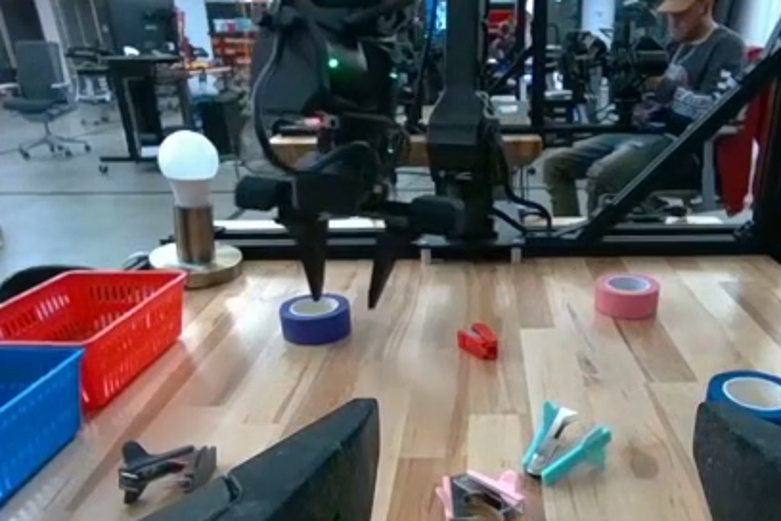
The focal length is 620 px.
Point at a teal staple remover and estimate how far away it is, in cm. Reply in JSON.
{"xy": [550, 460], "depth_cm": 38.5}
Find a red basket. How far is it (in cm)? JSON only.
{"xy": [79, 318], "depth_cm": 54.3}
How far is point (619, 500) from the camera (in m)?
0.358
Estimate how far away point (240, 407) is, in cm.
45.2
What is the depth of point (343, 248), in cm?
75.5
